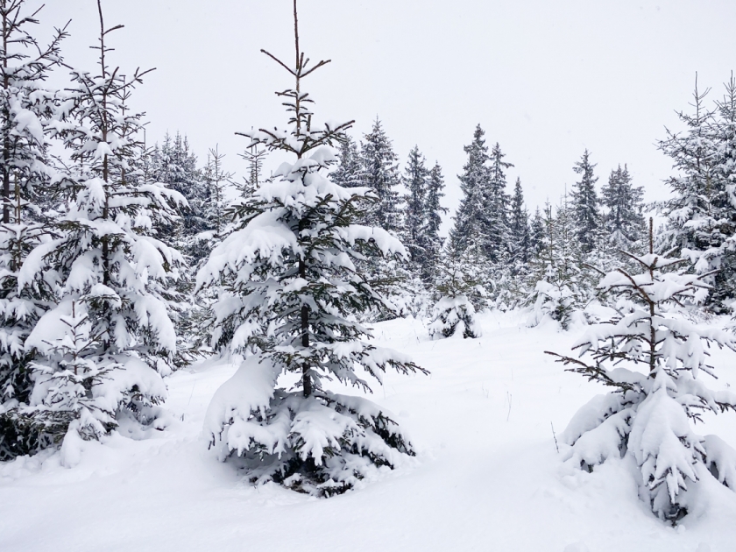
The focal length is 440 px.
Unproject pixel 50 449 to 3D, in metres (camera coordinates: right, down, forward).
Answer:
(-4.68, 2.57, 6.93)

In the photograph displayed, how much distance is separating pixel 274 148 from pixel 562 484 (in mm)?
4926

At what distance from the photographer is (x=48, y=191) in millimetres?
7917

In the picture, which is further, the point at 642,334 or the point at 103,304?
the point at 103,304

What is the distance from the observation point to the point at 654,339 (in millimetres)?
3847

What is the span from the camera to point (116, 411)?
7096 mm

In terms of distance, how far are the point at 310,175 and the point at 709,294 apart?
675 inches

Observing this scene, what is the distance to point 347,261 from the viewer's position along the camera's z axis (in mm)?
5347

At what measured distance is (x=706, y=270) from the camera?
14731 millimetres

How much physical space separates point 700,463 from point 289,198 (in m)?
4.56

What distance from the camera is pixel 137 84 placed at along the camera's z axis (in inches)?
312

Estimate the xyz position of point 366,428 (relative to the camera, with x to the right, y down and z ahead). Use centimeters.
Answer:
(0, 184, 533)

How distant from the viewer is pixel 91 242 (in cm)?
721

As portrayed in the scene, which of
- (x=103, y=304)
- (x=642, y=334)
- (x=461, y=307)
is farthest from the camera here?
(x=461, y=307)

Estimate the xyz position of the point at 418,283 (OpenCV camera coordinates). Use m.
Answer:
(3.16, 0.45, 26.75)

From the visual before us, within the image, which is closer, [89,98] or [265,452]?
[265,452]

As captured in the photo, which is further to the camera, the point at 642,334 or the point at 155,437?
the point at 155,437

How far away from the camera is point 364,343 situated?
531 centimetres

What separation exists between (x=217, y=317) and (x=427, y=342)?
1125 cm

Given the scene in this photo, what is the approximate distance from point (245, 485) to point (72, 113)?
6992 millimetres

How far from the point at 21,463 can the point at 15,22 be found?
7569 millimetres

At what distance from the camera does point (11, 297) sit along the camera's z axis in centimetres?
751

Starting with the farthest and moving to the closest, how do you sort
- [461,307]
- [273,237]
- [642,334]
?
[461,307] → [273,237] → [642,334]
